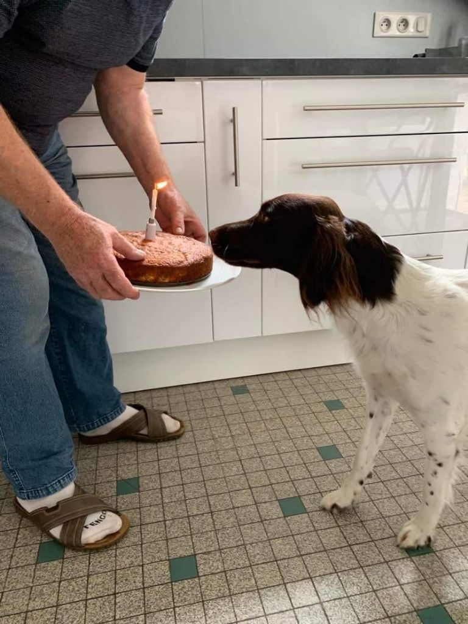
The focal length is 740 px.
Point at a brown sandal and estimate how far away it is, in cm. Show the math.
Position in the image: (74, 520)
Endpoints: (17, 510), (129, 527)
Size in pixels = √((129 - 17)² + (527 - 510)²) = 113 px
Physical size ≈ 25.8 cm
Depth = focal length · physical size / size in pixels = 740 · 25.8 / 113 = 169.0 cm
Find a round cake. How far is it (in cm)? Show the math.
Position in the image: (166, 259)
Endpoints: (117, 258), (211, 261)
Size in pixels = √((211 - 117)² + (261 - 258)²) = 94 px
Physical size ≈ 20.3 cm
Depth = focal length · physical size / size in pixels = 740 · 20.3 / 94 = 159.8 cm
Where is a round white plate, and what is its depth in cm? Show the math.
Position in the image: (204, 284)
Endpoints: (143, 292), (240, 269)
Size in pixels = √((240 - 143)² + (292 - 269)²) = 100 px
Physical size ≈ 21.7 cm
Depth = focal length · physical size / size in pixels = 740 · 21.7 / 100 = 160.6 cm
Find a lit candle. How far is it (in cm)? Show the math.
Position in the image: (153, 211)
Endpoints: (148, 239), (159, 182)
Size in pixels = √((159 - 148)² + (239 - 182)²) = 58 px
Physical size ≈ 12.9 cm
Depth = focal length · physical size / size in pixels = 740 · 12.9 / 58 = 164.6 cm
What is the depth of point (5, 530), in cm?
173.6
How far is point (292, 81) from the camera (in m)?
2.041
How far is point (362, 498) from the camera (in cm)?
179.2
